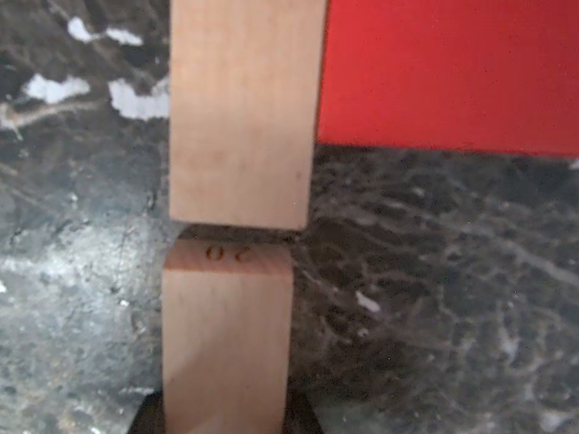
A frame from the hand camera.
Question: I need to know: is the red block at [528, 51] nearer the camera than the surface at [293, 321] is? (yes/no)
Answer: yes

Question: What distance separates the tan block at [245, 7] from the camera?
Answer: ~6.2 cm

Question: quick check: the surface at [501, 431] or the surface at [447, 98] closer to cam?
Answer: the surface at [447, 98]

Question: I'd like the distance from the camera to the surface at [187, 238].
Answer: ~8.8 cm

Question: i need the depth for the surface at [479, 383]
Answer: ~10.5 cm

